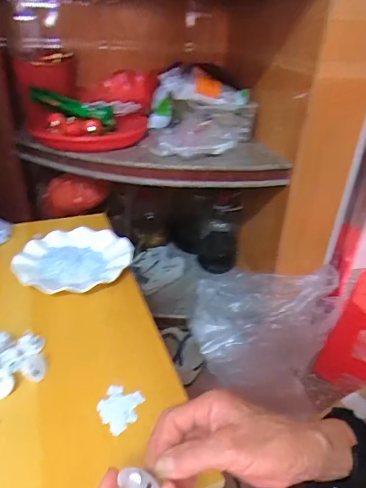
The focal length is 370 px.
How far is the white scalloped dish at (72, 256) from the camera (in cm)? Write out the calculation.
Opposite edges: (10, 263), (132, 257)
True size ≈ 21.1 cm
Size in pixels = √((132 - 10)² + (263 - 257)²) = 122 px
Depth = focal length × true size / size in pixels = 370 × 21.1 / 122 = 64.0 cm
